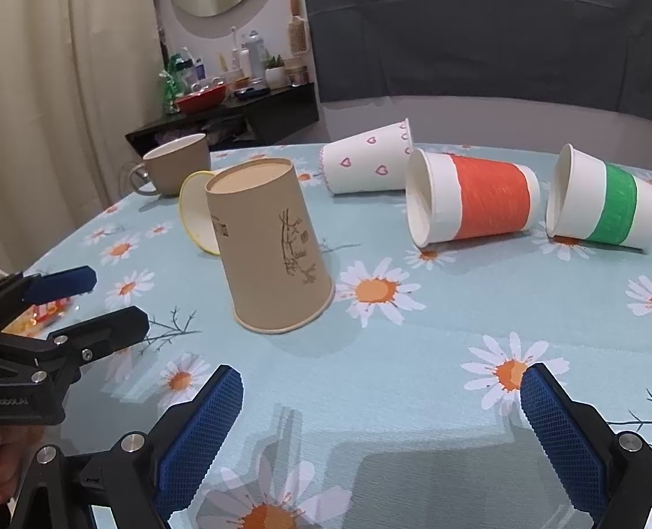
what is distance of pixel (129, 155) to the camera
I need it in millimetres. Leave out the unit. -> 1141
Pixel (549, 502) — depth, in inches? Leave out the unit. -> 3.6
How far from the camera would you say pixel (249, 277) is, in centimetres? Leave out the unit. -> 19.3
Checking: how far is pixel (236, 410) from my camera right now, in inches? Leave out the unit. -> 4.4
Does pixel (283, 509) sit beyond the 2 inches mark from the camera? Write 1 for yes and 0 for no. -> 1
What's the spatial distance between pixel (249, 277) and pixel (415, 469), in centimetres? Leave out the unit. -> 12.9
